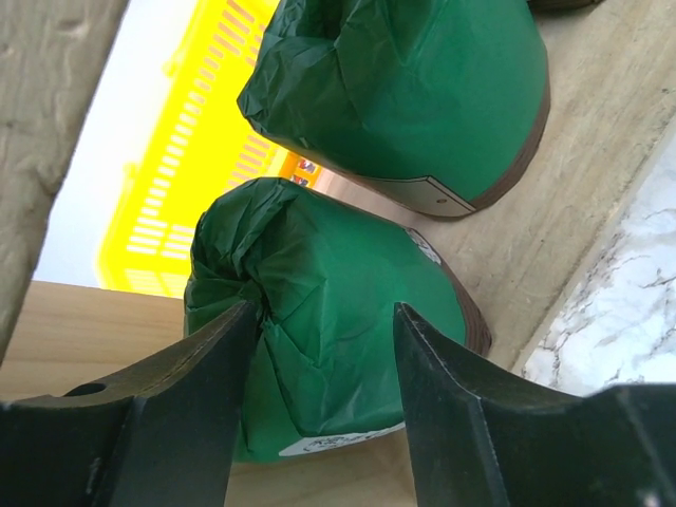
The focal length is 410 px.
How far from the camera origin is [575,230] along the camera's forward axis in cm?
19.3

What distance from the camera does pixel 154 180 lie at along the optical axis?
22.84 inches

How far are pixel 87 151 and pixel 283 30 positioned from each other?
51.0cm

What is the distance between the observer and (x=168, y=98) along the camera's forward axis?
0.545m

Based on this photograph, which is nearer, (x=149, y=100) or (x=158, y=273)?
(x=149, y=100)

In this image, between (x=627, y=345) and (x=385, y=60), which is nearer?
(x=385, y=60)

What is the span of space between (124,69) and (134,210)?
0.185 meters

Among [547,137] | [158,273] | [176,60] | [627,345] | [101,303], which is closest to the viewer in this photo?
[547,137]

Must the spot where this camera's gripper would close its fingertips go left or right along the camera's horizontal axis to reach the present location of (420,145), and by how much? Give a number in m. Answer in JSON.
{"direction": "right", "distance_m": 0.038}

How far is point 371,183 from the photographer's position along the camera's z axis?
196 mm

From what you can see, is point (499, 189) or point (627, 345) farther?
point (627, 345)

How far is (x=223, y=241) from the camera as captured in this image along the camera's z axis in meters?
0.179

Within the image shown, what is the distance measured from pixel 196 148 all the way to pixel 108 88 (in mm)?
128

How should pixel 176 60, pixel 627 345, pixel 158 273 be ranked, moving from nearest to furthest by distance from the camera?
pixel 627 345 → pixel 176 60 → pixel 158 273

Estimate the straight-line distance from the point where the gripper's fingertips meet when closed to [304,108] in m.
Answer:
0.076

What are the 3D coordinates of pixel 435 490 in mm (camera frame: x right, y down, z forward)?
(20, 48, 86)

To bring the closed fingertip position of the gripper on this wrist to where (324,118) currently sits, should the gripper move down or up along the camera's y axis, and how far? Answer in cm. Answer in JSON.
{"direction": "up", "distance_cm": 7.0}

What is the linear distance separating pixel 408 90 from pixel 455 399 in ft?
0.361

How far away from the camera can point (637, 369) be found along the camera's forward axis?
339mm

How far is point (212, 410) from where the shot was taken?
102 mm

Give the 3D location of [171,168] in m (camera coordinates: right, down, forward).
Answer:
(-0.241, -0.128, 0.585)

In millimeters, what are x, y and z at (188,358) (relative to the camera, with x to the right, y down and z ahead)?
(-34, 22, 92)

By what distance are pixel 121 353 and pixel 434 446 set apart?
0.192 metres

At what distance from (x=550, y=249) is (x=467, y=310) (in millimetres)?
50

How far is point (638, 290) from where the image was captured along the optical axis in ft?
1.143

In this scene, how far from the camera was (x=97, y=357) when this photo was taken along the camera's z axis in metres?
0.208

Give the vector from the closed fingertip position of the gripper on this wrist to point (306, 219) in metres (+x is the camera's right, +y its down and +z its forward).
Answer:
(-0.006, -0.034, 0.007)
